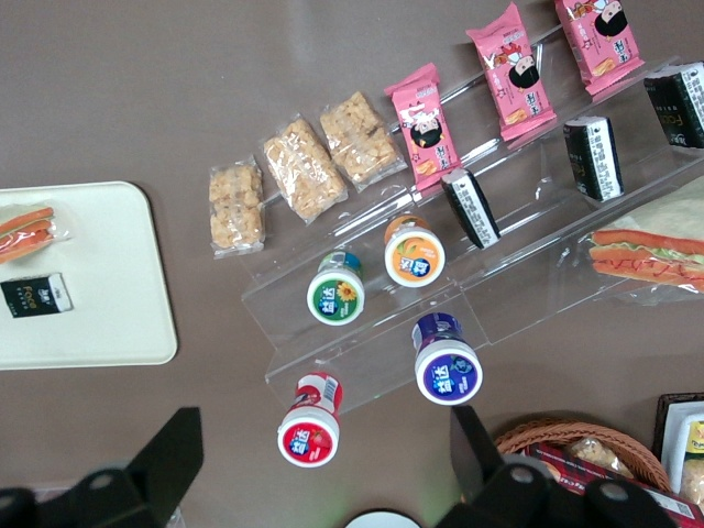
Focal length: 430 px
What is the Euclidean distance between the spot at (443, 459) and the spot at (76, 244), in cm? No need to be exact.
62 cm.
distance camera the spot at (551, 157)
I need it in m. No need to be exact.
0.52 m.
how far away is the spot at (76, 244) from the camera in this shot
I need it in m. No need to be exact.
0.58 m.
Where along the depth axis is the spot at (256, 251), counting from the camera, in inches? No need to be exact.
20 in.
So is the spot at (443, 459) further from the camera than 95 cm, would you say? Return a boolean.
False
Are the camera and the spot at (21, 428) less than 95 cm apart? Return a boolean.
True
